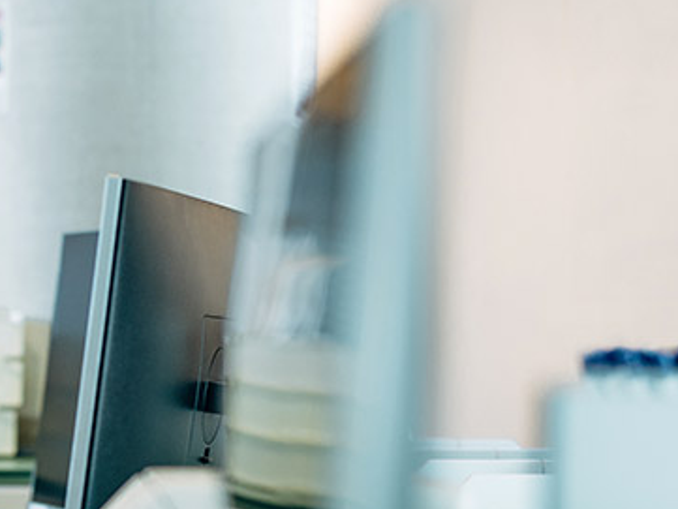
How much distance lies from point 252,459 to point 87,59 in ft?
6.68

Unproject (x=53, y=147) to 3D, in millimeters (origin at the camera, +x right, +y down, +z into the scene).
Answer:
(-508, -193, 2700)

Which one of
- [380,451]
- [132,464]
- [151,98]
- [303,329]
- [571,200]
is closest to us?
[380,451]

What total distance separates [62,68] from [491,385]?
59.6 inches

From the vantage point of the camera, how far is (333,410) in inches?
22.9

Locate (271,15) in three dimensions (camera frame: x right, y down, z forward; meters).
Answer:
(-0.12, -0.43, 2.79)

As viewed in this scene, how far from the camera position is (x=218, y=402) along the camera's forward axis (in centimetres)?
143

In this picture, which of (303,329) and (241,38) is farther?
(241,38)

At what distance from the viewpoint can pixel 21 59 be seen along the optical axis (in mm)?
2730

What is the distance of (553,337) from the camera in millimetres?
3756

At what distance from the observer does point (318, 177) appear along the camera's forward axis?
2.22 ft

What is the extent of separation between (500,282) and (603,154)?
0.38 meters

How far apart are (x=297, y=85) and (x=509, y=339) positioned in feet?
3.60

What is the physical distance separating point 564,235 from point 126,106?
141 cm

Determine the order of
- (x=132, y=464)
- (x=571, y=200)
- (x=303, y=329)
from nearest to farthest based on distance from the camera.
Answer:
(x=303, y=329)
(x=132, y=464)
(x=571, y=200)

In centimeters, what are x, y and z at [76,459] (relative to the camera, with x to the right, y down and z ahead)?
(-24, 19, 138)

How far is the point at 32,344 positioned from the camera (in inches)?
101

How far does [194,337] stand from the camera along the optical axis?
1.44 metres

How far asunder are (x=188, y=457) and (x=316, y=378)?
2.85 ft

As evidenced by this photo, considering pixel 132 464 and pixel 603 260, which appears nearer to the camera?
pixel 132 464

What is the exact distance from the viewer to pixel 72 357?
1.90 meters

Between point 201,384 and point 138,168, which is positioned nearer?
point 201,384

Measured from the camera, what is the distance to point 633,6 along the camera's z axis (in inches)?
149
